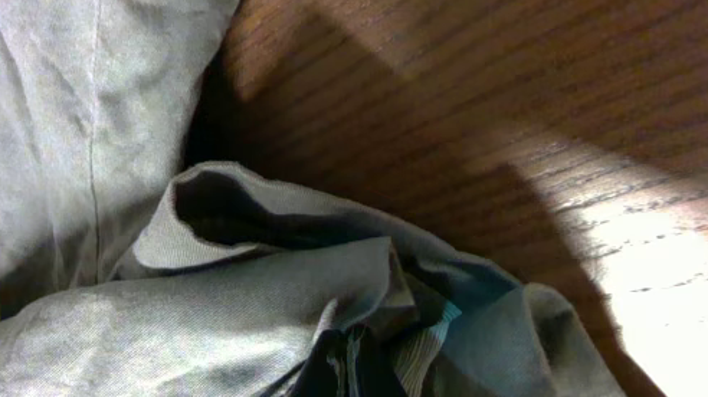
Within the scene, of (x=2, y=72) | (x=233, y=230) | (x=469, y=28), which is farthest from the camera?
(x=2, y=72)

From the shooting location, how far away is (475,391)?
0.110 metres

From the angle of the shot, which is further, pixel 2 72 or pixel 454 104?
pixel 2 72

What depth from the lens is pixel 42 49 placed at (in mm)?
119

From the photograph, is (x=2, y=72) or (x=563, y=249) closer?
(x=563, y=249)

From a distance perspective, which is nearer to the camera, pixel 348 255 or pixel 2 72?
pixel 348 255

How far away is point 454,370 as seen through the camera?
4.48 inches

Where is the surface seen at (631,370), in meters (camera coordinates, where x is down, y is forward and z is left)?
(0.041, 0.112, -0.065)

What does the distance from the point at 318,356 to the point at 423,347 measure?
0.149ft

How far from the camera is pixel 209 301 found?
11.2 cm

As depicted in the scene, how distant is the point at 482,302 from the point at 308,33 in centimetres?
7.8

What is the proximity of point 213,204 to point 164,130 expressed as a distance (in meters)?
0.023

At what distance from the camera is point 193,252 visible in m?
0.115

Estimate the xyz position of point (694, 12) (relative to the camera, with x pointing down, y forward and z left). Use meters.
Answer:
(-0.033, 0.083, -0.060)

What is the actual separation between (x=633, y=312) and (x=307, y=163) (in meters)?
0.086

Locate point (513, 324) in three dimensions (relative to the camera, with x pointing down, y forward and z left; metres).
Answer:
(0.028, 0.105, -0.035)

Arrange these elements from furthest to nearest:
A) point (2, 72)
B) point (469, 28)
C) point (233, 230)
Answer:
point (2, 72) > point (233, 230) > point (469, 28)

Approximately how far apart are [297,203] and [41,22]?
82 mm

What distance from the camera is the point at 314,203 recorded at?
110mm

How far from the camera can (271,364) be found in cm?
11.2

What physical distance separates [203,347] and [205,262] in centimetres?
2.1

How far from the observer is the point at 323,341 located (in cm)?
8.5

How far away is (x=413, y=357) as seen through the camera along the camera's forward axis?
0.114 metres
